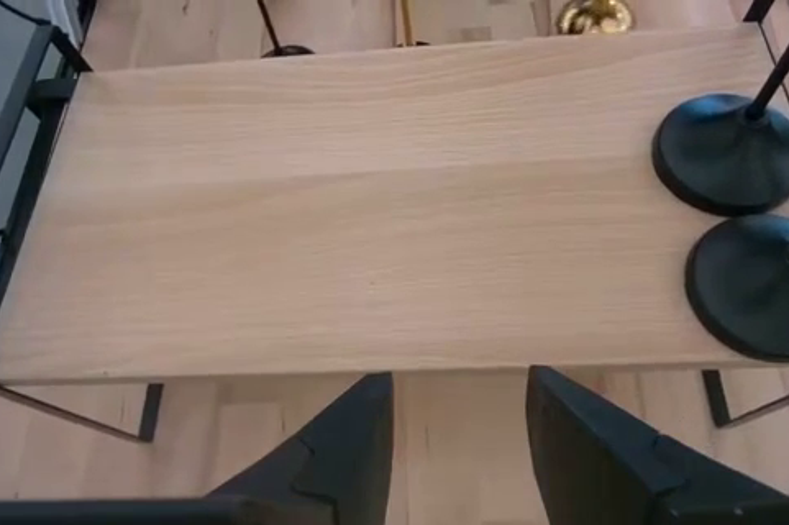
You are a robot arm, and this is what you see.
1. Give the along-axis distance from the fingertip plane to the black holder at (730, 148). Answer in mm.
161mm.
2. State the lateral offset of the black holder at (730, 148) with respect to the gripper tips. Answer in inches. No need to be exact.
Right 5in.
